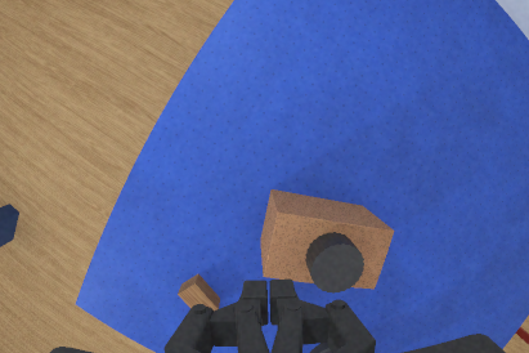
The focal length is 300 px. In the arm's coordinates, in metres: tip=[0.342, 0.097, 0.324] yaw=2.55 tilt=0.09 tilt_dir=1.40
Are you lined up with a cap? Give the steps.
Cap: at (334, 262)
Going straight down, the gripper lands at: (257, 181)
Gap right in the picture ≈ 0.061 m
Gap up in the picture ≈ -0.048 m
Picture right, in the arm's axes = (cos(yaw), sin(yaw)) = (cos(2.55), sin(2.55)) = (-0.830, 0.558)
Picture up, in the arm's axes = (-sin(yaw), cos(yaw)) = (-0.558, -0.830)
Move = gap right · picture right + gap up · picture up = 0.061 · (-0.830, 0.558) + (-0.048) · (-0.558, -0.830) = (-0.024, 0.074) m
New position = tip + move = (0.342, 0.097) + (-0.024, 0.074) = (0.318, 0.171) m
Distance to move = √((-0.024)² + 0.074²) = 0.078 m
Lined up (within 0.02 m)? 0.078 ≥ 0.02, so no
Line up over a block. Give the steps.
Block: at (198, 293)
Going straight down, the gripper lands at: (257, 181)
Gap right in the picture ≈ -0.079 m
Gap up in the picture ≈ -0.132 m
Picture right, in the arm's axes = (cos(yaw), sin(yaw)) = (cos(2.55), sin(2.55)) = (-0.830, 0.558)
Picture up, in the arm's axes = (-sin(yaw), cos(yaw)) = (-0.558, -0.830)
Move = gap right · picture right + gap up · picture up = -0.079 · (-0.830, 0.558) + (-0.132) · (-0.558, -0.830) = (0.139, 0.065) m
New position = tip + move = (0.342, 0.097) + (0.139, 0.065) = (0.481, 0.162) m
Distance to move = √(0.139² + 0.065²) = 0.153 m
Already lined up (within 0.02 m)? 0.153 ≥ 0.02, so no
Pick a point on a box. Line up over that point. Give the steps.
Box: at (312, 223)
Going straight down, the gripper lands at: (257, 181)
Gap right in the picture ≈ 0.047 m
Gap up in the picture ≈ -0.021 m
Picture right, in the arm's axes = (cos(yaw), sin(yaw)) = (cos(2.55), sin(2.55)) = (-0.830, 0.558)
Picture up, in the arm's axes = (-sin(yaw), cos(yaw)) = (-0.558, -0.830)
Move = gap right · picture right + gap up · picture up = 0.047 · (-0.830, 0.558) + (-0.021) · (-0.558, -0.830) = (-0.027, 0.044) m
New position = tip + move = (0.342, 0.097) + (-0.027, 0.044) = (0.315, 0.141) m
Distance to move = √((-0.027)² + 0.044²) = 0.052 m
Already lined up (within 0.02 m)? 0.052 ≥ 0.02, so no
